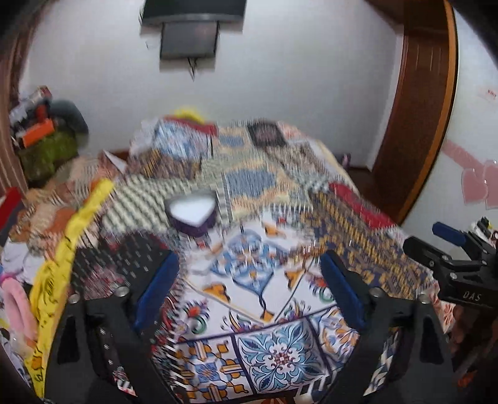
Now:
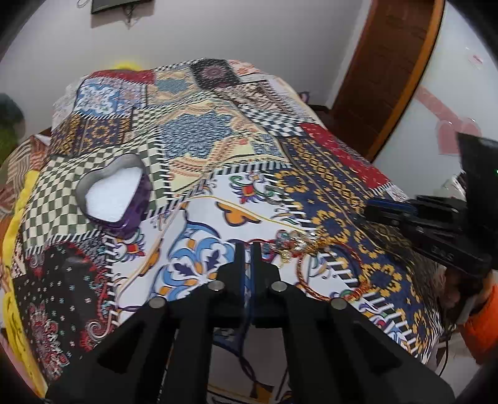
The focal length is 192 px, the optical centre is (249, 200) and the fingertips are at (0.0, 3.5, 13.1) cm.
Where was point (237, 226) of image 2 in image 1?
[272, 237]
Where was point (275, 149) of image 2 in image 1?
[304, 198]
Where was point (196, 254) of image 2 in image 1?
[246, 246]
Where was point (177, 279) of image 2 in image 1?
[233, 256]
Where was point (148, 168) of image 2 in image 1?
[218, 200]
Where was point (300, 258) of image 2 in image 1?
[306, 258]
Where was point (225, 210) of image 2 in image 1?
[266, 228]
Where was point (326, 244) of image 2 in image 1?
[325, 252]
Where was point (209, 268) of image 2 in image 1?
[252, 252]
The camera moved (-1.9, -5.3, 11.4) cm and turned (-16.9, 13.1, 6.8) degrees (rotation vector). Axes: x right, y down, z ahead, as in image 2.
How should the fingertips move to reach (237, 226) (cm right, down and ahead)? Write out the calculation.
In image 1: (272, 237)
Lens distortion: small
Corrected for the turn = (272, 237) rotated by (16.9, -13.1, -6.8) degrees = (228, 179)
Shift in y = 179 - 226 = -47 px
Pixels from centre = 179 - 200 = -21 px
Depth = (focal length * move down - pixels from centre * move ahead) / shift = (192 * (-5.3) - (-21) * 11.4) / (-47) = (-1017.6 - (-239.4)) / (-47) = -778.2 / (-47) = 16.6 cm
Right of the camera = (x - centre x) * depth / focal length = (237 - 249) * 16.6 / 192 = -1.0 cm
Down from the camera = (y - centre y) * depth / focal length = (226 - 200) * 16.6 / 192 = 2.2 cm
From the fingertips = (right, down, depth) - fingertips = (-1.0, 2.2, 16.6) - (0.0, 3.5, 13.1) = (-1.0, -1.3, 3.5) cm
Would the fingertips close on that exact spot? no
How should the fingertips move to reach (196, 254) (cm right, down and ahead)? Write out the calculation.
In image 1: (246, 246)
Lens distortion: small
Corrected for the turn = (246, 246) rotated by (16.9, -13.1, -6.8) degrees = (204, 192)
Shift in y = 192 - 254 = -62 px
Pixels from centre = 192 - 200 = -8 px
Depth = (focal length * move down - pixels from centre * move ahead) / shift = (192 * (-5.3) - (-8) * 11.4) / (-62) = (-1017.6 - (-91.2)) / (-62) = -926.4 / (-62) = 14.9 cm
Right of the camera ≈ -4.4 cm
Down from the camera ≈ 4.5 cm
From the fingertips = (right, down, depth) - fingertips = (-4.4, 4.5, 14.9) - (0.0, 3.5, 13.1) = (-4.4, 1.0, 1.8) cm
Would the fingertips close on that exact spot? no
